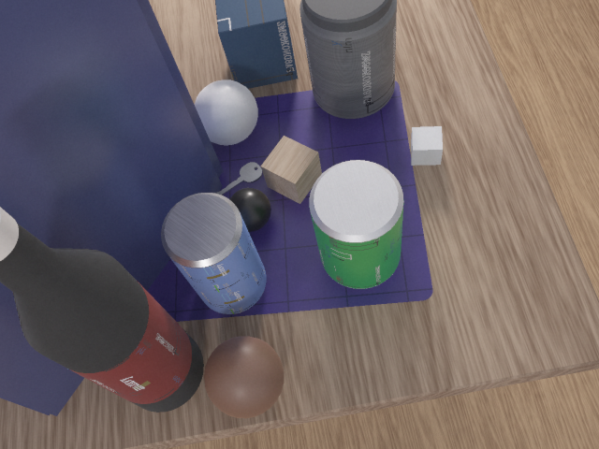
Prompt: Camera-to-point at (x=176, y=325) range in inches? Just the number.
Response: 20

Prompt: What distance separates the key @ (x=245, y=176) from the camera in inches? Just the number.
Response: 25

Prompt: How far away from the viewer does the ball @ (x=253, y=208) sit in inches? Just the number.
Response: 23

Prompt: Which is closest to the camera between the block @ (x=426, y=145) and the can @ (x=214, y=252)?
Response: can

Prompt: Give me the range from the camera to the point at (x=164, y=275). I need it in inches. Just the number.
Response: 24

